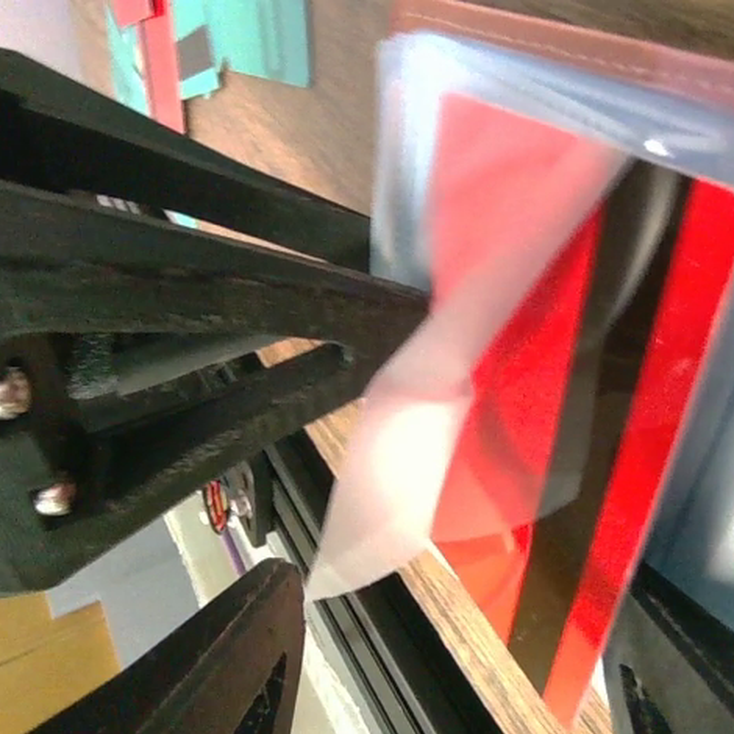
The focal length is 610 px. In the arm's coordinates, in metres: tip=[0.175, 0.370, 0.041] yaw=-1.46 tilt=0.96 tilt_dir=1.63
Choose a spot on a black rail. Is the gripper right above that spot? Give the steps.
Black rail: pixel (367, 625)
Spot straight below the gripper: (506, 568)
Gap right in the picture ~ -0.097 m
Gap up in the picture ~ -0.105 m
Picture right, in the arm's axes = (cos(yaw), sin(yaw)) = (cos(-1.46), sin(-1.46)) = (0.111, -0.994)
Picture up, in the arm's axes = (-sin(yaw), cos(yaw)) = (0.994, 0.111)
Move = gap right * picture right + gap up * picture up = -0.097 * (0.111, -0.994) + (-0.105) * (0.994, 0.111) = (-0.115, 0.085) m
New position = tip + move = (0.175, 0.370) + (-0.115, 0.085) = (0.060, 0.455) m
Length of the move = sqrt((-0.115)**2 + 0.085**2) = 0.143 m
Lined up (within 0.02 m)? 0.143 >= 0.02, so no
